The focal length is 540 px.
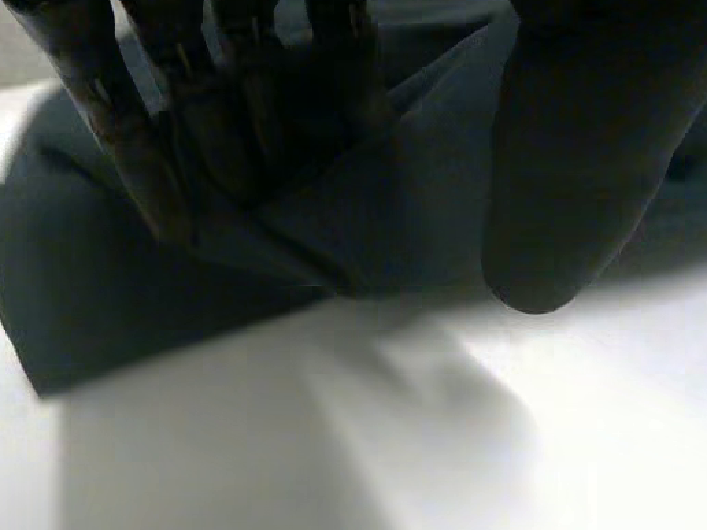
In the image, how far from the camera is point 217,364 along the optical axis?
0.923ft

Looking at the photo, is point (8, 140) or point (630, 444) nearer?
point (630, 444)

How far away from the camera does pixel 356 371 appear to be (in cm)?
27.7

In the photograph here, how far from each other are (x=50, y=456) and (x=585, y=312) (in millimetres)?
285

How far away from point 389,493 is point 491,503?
0.043 metres

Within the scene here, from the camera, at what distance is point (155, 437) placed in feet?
0.820

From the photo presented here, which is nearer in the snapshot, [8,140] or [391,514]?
[391,514]

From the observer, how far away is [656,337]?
29.2 cm

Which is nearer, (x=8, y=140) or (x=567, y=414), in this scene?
(x=567, y=414)

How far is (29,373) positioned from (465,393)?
22.4 centimetres

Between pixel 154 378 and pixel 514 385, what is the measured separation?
184 millimetres

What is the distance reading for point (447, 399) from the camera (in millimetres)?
265

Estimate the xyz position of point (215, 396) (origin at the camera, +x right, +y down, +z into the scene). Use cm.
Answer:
(-6.9, 6.6, 26.7)

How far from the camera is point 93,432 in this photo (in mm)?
252

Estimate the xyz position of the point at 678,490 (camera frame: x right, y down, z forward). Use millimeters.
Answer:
(138, 96, 230)

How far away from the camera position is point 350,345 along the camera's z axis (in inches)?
11.41

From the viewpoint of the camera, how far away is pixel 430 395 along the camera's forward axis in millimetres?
267

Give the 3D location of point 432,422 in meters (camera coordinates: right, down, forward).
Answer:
(0.037, 0.075, 0.256)

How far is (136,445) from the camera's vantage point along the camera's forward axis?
247mm

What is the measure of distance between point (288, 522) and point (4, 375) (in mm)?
175
